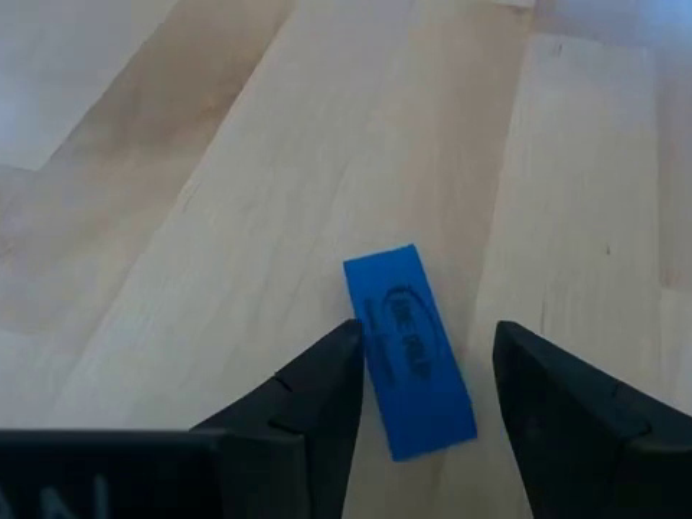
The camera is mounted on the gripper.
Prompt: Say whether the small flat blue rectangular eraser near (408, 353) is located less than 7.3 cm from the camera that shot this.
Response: no

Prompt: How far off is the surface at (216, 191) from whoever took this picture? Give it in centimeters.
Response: around 15 cm

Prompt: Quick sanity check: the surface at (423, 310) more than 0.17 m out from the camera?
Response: no

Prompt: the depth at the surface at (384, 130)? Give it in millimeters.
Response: around 154 mm

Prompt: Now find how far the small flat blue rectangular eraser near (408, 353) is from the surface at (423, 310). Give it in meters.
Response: around 0.01 m

